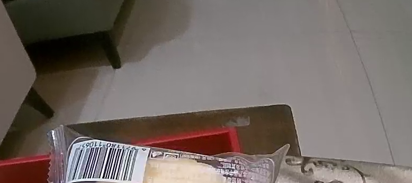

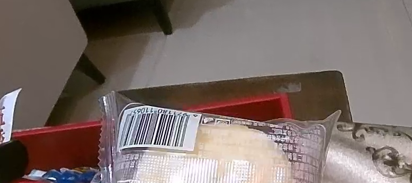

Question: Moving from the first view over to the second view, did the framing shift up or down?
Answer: down

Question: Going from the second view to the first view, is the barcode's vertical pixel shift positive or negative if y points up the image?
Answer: negative

